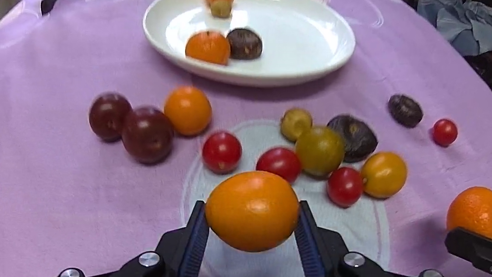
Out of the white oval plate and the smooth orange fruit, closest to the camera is the smooth orange fruit.
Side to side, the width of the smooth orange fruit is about 0.037 m.
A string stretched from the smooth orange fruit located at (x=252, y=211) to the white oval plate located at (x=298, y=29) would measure 0.309 m.
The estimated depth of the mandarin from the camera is 0.114 m.
